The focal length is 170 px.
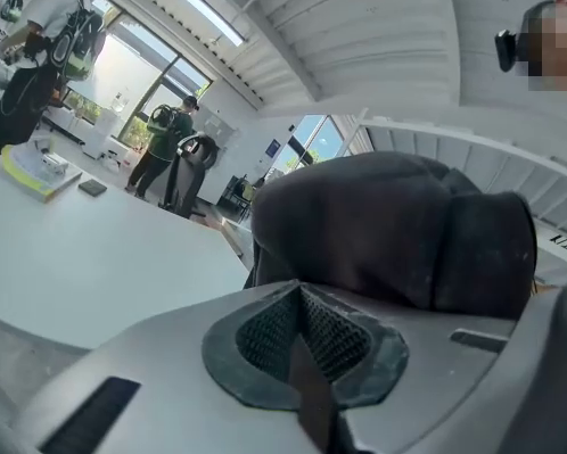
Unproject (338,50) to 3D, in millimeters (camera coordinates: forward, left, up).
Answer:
(1277, -613, 1991)

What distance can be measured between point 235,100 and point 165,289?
4071 millimetres

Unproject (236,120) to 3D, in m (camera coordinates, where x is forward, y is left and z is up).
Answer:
(3.295, 1.089, 2.345)

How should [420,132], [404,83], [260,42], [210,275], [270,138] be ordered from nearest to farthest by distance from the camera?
1. [210,275]
2. [420,132]
3. [404,83]
4. [260,42]
5. [270,138]

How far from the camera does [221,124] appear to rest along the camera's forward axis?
2.899m

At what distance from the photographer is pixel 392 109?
1.424m

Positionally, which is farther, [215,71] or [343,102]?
[215,71]

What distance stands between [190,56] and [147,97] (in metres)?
1.212

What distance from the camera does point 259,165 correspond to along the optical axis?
164.47 inches

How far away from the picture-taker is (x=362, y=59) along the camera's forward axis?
1233mm

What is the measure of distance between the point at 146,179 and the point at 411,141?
2.989 metres

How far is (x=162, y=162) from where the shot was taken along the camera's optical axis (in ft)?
6.437

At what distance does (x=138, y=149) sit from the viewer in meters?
2.555

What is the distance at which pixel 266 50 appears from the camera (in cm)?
177.2

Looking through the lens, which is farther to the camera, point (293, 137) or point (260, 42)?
point (293, 137)

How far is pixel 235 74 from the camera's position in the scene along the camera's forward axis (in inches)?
107.09

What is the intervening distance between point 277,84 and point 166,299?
3.543 meters

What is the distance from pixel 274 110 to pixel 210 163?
9.965 feet

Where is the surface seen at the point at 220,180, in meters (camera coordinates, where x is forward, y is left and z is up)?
(3.438, 1.351, 0.963)

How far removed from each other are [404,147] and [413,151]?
7.5cm

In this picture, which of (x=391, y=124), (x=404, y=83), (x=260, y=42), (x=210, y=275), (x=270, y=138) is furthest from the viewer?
(x=270, y=138)

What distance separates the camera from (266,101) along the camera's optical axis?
328.4 centimetres

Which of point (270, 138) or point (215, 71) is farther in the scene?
point (270, 138)
